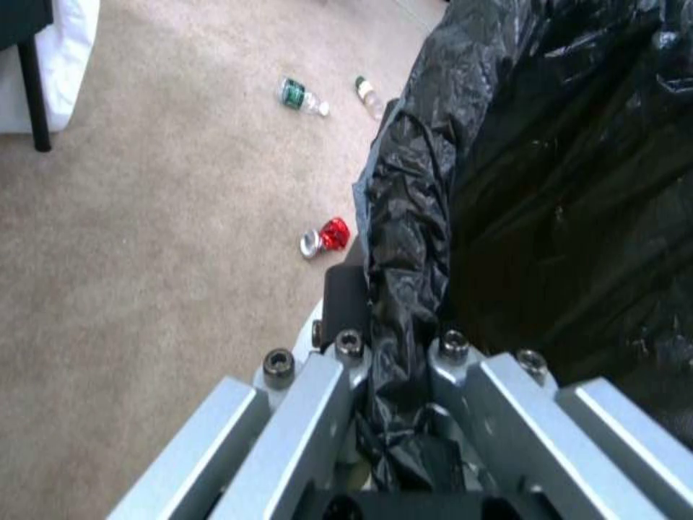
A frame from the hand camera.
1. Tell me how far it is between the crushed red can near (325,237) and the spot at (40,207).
~52.6 cm
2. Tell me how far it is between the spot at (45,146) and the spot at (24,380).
~37.1 cm
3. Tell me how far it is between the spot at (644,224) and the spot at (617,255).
~1.6 cm
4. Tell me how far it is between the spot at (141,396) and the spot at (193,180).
~39.5 cm
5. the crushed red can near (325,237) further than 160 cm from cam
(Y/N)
N
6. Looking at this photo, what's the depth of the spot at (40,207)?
~60.6 cm
